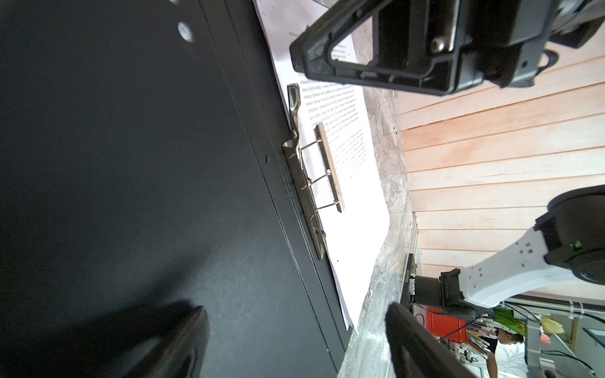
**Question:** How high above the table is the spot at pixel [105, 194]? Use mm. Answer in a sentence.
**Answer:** The spot at pixel [105, 194] is 0 millimeters above the table.

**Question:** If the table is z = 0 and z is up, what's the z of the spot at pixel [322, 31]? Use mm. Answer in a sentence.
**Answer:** The spot at pixel [322, 31] is 53 millimeters above the table.

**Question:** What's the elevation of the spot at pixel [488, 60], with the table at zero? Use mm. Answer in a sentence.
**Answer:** Measured up from the table, the spot at pixel [488, 60] is at 117 millimeters.

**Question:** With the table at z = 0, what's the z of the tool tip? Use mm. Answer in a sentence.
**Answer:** The fingertips are 37 millimeters off the table.

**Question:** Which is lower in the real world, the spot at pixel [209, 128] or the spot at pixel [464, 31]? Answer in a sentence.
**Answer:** The one that's lower is the spot at pixel [209, 128].

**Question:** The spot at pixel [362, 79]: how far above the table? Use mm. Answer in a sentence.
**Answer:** Relative to the table, the height of the spot at pixel [362, 79] is 63 millimeters.

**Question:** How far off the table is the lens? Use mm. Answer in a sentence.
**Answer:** The lens's height over the table is 95 millimeters.

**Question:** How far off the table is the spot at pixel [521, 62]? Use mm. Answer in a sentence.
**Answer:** Relative to the table, the height of the spot at pixel [521, 62] is 126 millimeters.

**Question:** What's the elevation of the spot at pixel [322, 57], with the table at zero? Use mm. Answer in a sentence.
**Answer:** The spot at pixel [322, 57] is 49 millimeters above the table.

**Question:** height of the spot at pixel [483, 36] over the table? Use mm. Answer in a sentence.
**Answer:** Measured up from the table, the spot at pixel [483, 36] is at 115 millimeters.

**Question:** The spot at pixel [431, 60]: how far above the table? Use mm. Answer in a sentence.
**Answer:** The spot at pixel [431, 60] is 94 millimeters above the table.

